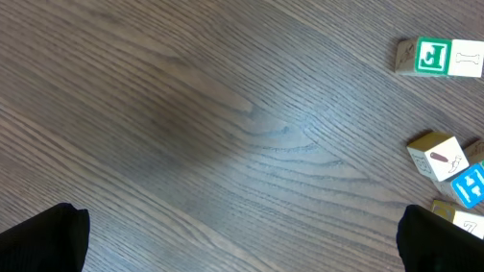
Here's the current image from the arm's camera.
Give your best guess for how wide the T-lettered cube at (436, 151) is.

approximately 39 mm

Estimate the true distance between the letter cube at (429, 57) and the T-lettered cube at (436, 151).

approximately 82 mm

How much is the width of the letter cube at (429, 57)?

approximately 30 mm

